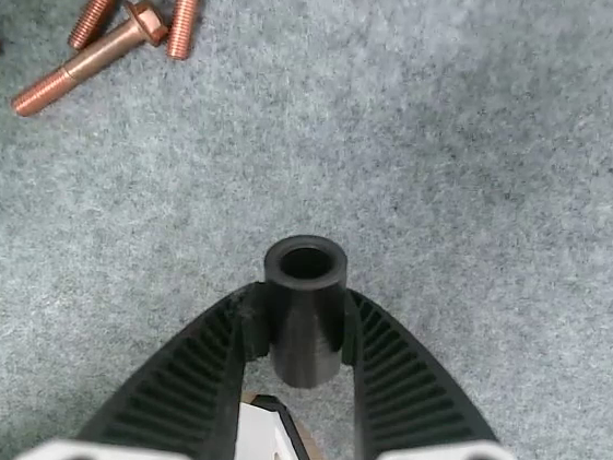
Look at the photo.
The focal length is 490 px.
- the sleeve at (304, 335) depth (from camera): 12.0 centimetres.
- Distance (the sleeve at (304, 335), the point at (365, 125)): 14.0 centimetres.
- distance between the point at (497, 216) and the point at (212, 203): 14.3 centimetres.
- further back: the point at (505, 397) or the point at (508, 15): The point at (505, 397).
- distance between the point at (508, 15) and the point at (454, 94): 4.4 centimetres.
